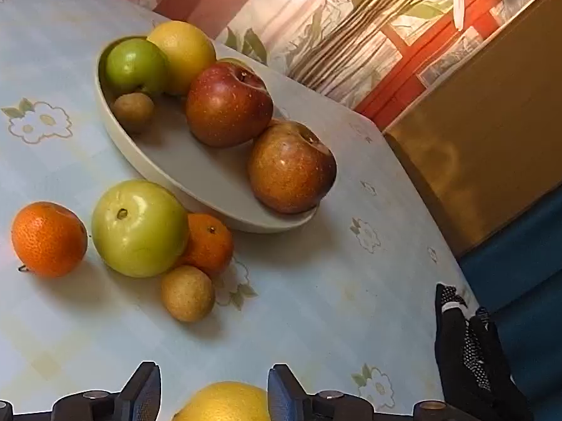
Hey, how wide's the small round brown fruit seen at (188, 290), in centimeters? 2.6 cm
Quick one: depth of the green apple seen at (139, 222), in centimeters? 21.1 cm
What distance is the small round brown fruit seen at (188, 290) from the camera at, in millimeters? 227 mm
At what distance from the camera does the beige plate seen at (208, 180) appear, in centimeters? 31.8 cm
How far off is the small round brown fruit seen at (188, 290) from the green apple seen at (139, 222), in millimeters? 42 mm
